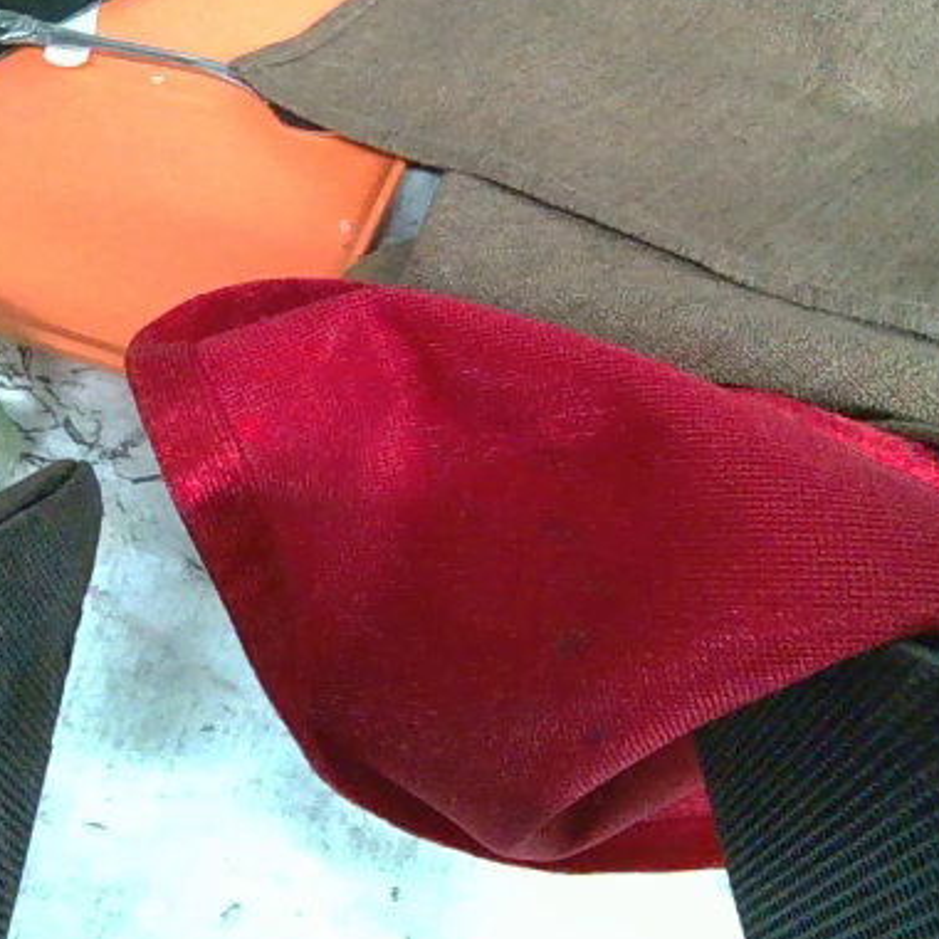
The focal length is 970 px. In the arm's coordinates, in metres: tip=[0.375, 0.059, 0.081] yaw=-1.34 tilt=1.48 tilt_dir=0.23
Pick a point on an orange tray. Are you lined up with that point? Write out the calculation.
Orange tray: pixel (82, 164)
Where the gripper would land if lowered vertically: (340, 643)
Offset right in the image ≈ -0.080 m
Offset up in the image ≈ 0.143 m
Image right, in the arm's axes = (cos(yaw), sin(yaw)) = (cos(-1.34), sin(-1.34)) = (0.229, -0.973)
Image up, in the arm's axes = (-sin(yaw), cos(yaw)) = (0.973, 0.229)
Move = offset right × image right + offset up × image up = -0.080 × (0.229, -0.973) + 0.143 × (0.973, 0.229) = (0.121, 0.111) m
Target = tip + move = (0.375, 0.059) + (0.121, 0.111) = (0.496, 0.170) m
Length of the move = √(0.121² + 0.111²) = 0.164 m
Lined up (within 0.02 m)? 0.164 ≥ 0.02, so no
